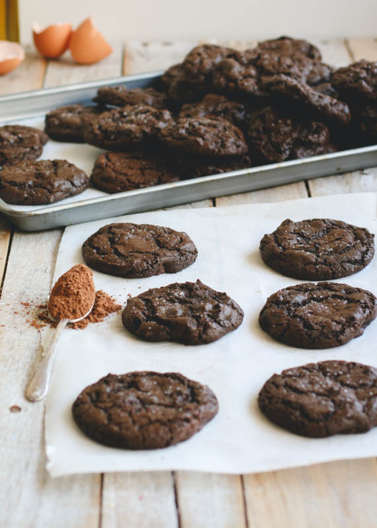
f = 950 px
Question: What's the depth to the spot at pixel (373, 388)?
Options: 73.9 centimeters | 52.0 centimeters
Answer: 52.0 centimeters

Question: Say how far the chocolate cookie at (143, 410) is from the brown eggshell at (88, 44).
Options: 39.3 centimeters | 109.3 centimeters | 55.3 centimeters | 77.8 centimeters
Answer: 55.3 centimeters

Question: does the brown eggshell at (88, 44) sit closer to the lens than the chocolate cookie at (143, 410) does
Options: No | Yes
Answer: No

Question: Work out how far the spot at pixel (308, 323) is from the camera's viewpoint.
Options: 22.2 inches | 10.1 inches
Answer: 22.2 inches

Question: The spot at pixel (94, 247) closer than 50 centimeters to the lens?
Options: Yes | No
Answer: No

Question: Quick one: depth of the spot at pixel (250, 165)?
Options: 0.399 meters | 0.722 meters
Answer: 0.722 meters

